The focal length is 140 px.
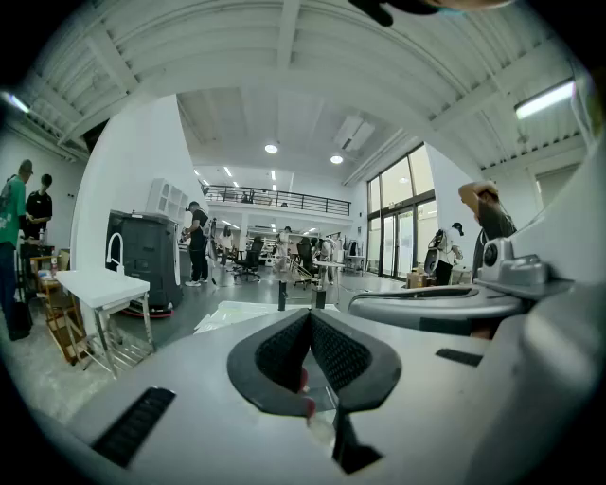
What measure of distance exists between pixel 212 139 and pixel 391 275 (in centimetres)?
869.4

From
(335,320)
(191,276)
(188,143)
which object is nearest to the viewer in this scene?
(335,320)

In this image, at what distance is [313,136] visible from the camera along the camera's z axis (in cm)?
459.5

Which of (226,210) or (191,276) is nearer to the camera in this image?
(191,276)

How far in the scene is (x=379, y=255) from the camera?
5136mm

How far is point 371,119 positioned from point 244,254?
18.164 feet

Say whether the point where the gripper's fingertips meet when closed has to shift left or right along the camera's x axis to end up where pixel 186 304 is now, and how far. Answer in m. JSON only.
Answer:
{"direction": "left", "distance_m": 1.506}

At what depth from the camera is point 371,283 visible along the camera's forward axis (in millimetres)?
3786

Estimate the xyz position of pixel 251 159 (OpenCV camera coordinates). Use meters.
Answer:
(-2.309, -3.416, 5.353)

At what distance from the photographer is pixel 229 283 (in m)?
2.627

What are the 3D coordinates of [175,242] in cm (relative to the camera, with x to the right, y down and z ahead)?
(-149.0, 1.9, 130.0)

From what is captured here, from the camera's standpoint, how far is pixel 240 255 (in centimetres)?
357.5

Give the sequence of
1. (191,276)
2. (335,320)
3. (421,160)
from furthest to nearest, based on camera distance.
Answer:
(421,160) → (191,276) → (335,320)

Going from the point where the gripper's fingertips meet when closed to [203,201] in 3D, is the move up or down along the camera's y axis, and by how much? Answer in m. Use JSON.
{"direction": "up", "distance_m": 1.190}

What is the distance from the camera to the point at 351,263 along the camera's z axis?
18.677 feet

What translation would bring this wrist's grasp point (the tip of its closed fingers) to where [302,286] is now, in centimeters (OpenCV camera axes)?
(-9.0, 99.3, 303.5)

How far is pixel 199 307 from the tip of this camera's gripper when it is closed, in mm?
2012

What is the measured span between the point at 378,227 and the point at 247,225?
530.8 centimetres

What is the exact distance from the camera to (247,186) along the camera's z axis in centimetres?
615.9

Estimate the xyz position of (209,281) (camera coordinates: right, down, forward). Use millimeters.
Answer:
(-1918, 826, 2475)

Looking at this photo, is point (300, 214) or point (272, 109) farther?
point (300, 214)

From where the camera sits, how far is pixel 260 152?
17.222 ft

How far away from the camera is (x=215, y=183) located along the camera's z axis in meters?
5.807

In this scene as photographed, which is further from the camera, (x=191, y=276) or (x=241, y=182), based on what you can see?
(x=241, y=182)

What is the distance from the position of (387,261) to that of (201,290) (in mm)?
5402

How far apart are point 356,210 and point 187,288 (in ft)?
21.420

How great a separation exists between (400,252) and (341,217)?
2996 millimetres
